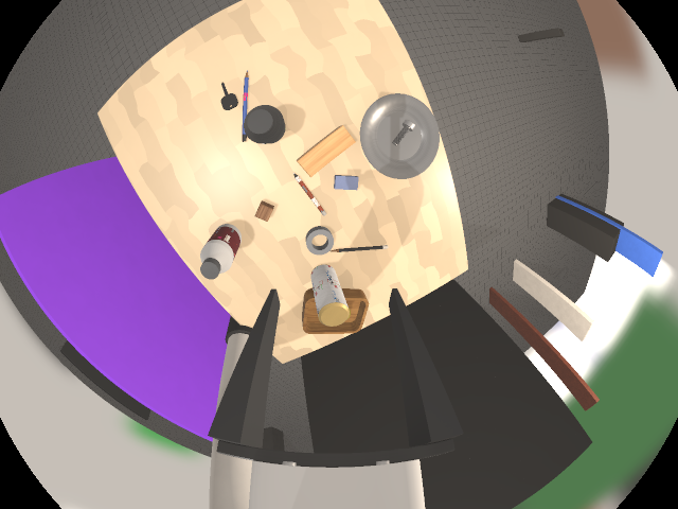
For my depth test, please say which of the point at column 343, row 147 and the bottle at pixel column 264, row 124 is the farther object.
Answer: point at column 343, row 147
If you measured straight from the cube at pixel column 264, row 211 to the pen at pixel column 309, row 194 with a ruler, what would you get, in cm? Digits only.
Answer: 8.6
What's the depth to the can at pixel column 328, row 296, in cm? Digits only.
Answer: 38.4
Where along the depth axis is the cube at pixel column 264, row 211, counting from the camera, in cm? Digits only.
Answer: 38.3
Depth reading at the block at pixel column 325, row 151, in cm? Digits only.
Answer: 35.3
Say the depth of the point at column 475, row 356. Answer in cm. Digits only.
Answer: 50.6
